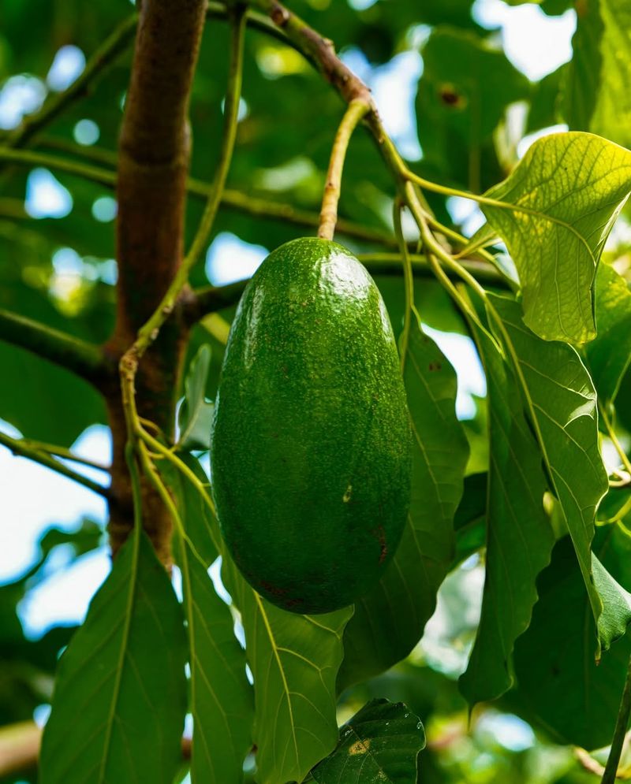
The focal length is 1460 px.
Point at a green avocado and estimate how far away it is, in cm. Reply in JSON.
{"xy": [311, 430], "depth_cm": 49.7}
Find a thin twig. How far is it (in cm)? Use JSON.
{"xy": [407, 284], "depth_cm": 58.6}
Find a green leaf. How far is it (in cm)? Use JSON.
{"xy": [507, 534], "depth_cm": 59.5}
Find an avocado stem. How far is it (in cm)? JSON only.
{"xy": [338, 165], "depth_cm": 55.8}
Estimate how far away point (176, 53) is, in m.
0.63
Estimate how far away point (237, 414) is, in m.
0.51
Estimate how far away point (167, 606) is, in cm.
64.3
